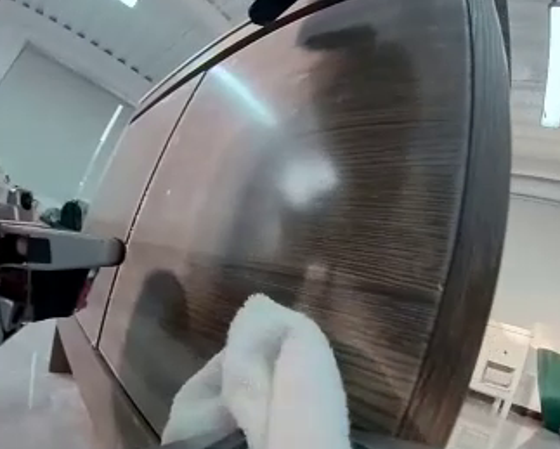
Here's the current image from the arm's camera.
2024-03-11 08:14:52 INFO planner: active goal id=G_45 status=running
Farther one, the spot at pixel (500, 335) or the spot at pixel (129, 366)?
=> spot at pixel (500, 335)
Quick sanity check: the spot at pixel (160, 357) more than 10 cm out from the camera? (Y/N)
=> Y
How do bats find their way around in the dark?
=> Many bats use echolocation, making high-pitched calls and listening for the echoes.
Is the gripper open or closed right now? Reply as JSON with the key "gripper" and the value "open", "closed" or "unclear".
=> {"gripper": "unclear"}
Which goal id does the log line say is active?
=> The active goal id is G_45.
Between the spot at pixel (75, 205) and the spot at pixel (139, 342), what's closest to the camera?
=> spot at pixel (139, 342)
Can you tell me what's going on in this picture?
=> A fluffy white cloth is held up near the shiny dark doors of a wood-grain cabinet in a brightly lit room.
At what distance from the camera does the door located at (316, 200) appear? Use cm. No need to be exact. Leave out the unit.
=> 15
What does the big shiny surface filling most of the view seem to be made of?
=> Dark, glossy wood or wood veneer
